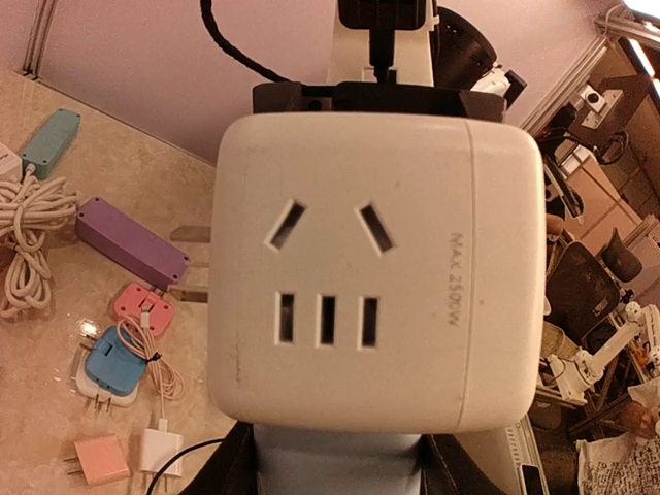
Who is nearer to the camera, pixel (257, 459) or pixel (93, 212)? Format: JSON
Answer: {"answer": "pixel (257, 459)"}
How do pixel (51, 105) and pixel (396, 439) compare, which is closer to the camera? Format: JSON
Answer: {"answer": "pixel (396, 439)"}
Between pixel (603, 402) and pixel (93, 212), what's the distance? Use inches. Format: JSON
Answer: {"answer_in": 135.3}
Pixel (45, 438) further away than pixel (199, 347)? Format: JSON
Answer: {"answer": false}
